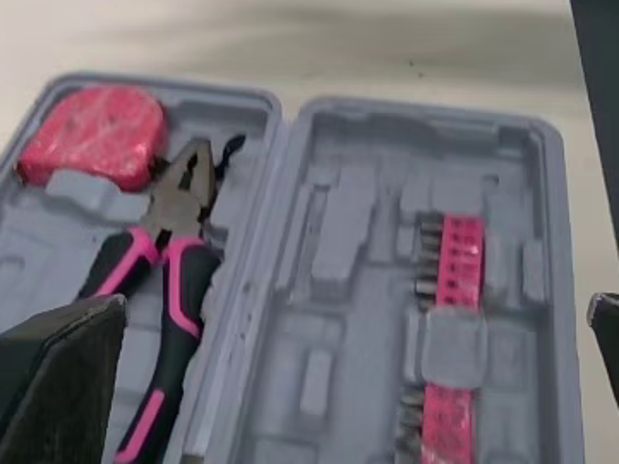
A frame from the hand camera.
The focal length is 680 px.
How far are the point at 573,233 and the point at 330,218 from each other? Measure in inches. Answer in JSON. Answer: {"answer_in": 4.3}
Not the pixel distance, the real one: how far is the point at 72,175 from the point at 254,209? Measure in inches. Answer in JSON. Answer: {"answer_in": 3.3}
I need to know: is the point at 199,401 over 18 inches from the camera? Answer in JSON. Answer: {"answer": false}
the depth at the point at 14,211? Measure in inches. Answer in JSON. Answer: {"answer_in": 11.6}
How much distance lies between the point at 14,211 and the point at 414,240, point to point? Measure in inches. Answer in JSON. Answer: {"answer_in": 6.9}
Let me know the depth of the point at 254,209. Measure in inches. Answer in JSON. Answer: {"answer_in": 11.0}
